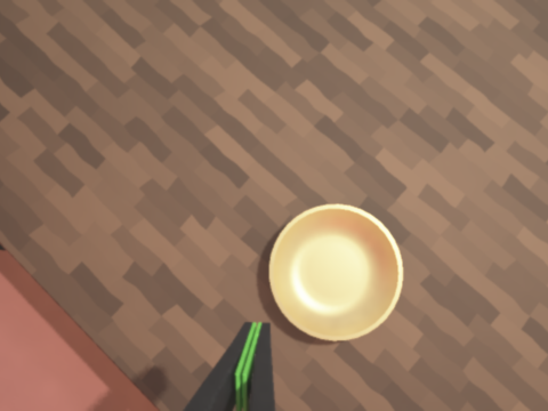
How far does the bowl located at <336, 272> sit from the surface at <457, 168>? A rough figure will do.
roughly 6 in
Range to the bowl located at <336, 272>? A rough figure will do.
roughly 11 in
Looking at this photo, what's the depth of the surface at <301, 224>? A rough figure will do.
roughly 11 in
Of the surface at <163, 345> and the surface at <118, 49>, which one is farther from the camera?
the surface at <118, 49>
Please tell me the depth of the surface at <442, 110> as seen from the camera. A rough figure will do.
roughly 12 in
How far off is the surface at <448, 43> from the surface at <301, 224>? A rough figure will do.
roughly 9 in
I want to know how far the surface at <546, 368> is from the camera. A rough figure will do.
roughly 10 in
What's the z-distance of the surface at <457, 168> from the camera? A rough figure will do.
roughly 12 in
